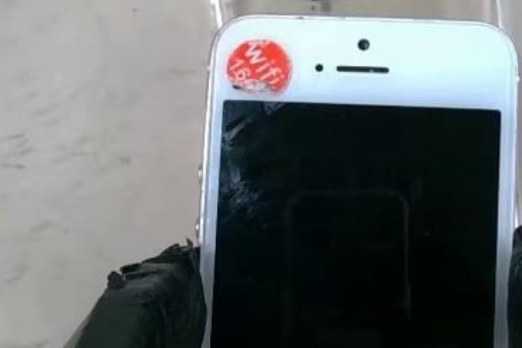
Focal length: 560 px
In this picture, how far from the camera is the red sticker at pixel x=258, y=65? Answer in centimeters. About 9.8 cm.
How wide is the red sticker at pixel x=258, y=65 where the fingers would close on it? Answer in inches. About 0.4 in.
